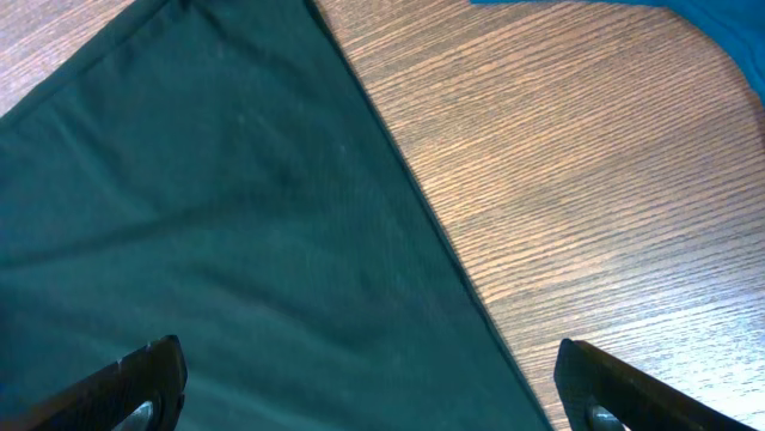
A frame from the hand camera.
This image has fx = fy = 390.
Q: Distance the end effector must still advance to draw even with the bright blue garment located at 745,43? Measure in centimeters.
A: 12.7
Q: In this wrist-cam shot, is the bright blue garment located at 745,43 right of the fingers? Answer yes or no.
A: Yes.
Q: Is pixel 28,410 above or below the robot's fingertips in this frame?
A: Below.
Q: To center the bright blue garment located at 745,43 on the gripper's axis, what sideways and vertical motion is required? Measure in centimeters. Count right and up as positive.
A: 17.1, 6.9
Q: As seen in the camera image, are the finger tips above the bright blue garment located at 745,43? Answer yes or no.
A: No.
